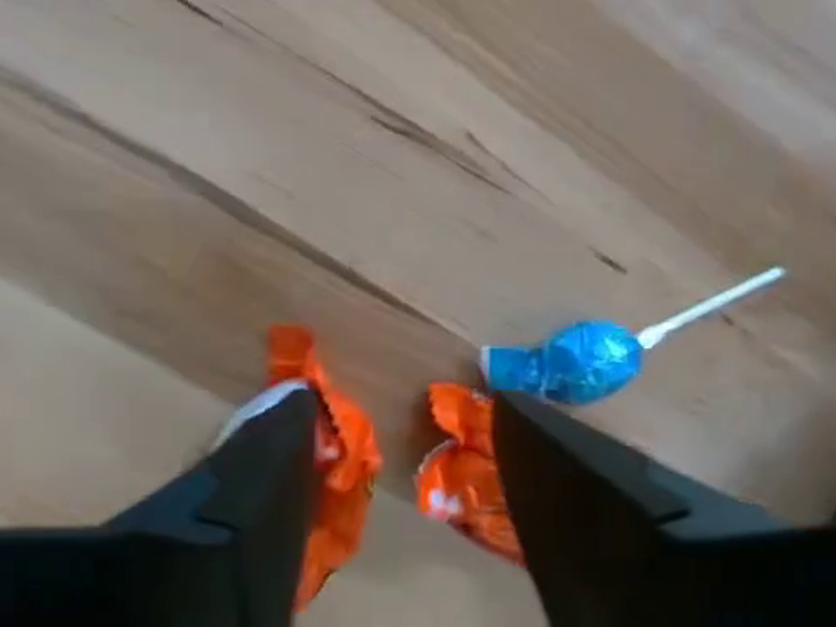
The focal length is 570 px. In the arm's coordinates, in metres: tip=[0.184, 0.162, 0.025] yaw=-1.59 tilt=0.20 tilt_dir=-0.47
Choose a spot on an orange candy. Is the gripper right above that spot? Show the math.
Orange candy: pixel (335, 457)
Spot straight below the gripper: (388, 359)
Gap right in the picture ≈ -0.015 m
Gap up in the picture ≈ -0.013 m
Picture right, in the arm's axes = (cos(yaw), sin(yaw)) = (cos(-1.59), sin(-1.59)) = (-0.019, -1.000)
Picture up, in the arm's axes = (-sin(yaw), cos(yaw)) = (1.000, -0.019)
Move = gap right * picture right + gap up * picture up = -0.015 * (-0.019, -1.000) + (-0.013) * (1.000, -0.019) = (-0.013, 0.015) m
Target = tip + move = (0.184, 0.162) + (-0.013, 0.015) = (0.171, 0.177) m
Length of the move = sqrt((-0.013)^2 + 0.015^2) = 0.01985 m
Lined up (within 0.02 m)? 0.01985 < 0.02, so yes
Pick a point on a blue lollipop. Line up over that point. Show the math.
Blue lollipop: pixel (570, 363)
Spot straight below the gripper: (388, 359)
Gap right in the picture ≈ 0.043 m
Gap up in the picture ≈ 0.002 m
Picture right, in the arm's axes = (cos(yaw), sin(yaw)) = (cos(-1.59), sin(-1.59)) = (-0.019, -1.000)
Picture up, in the arm's axes = (-sin(yaw), cos(yaw)) = (1.000, -0.019)
Move = gap right * picture right + gap up * picture up = 0.043 * (-0.019, -1.000) + 0.002 * (1.000, -0.019) = (0.001, -0.043) m
Target = tip + move = (0.184, 0.162) + (0.001, -0.043) = (0.185, 0.119) m
Length of the move = sqrt(0.001^2 + (-0.043)^2) = 0.043 m
Lined up before moving (within 0.02 m)? 0.043 >= 0.02, so no
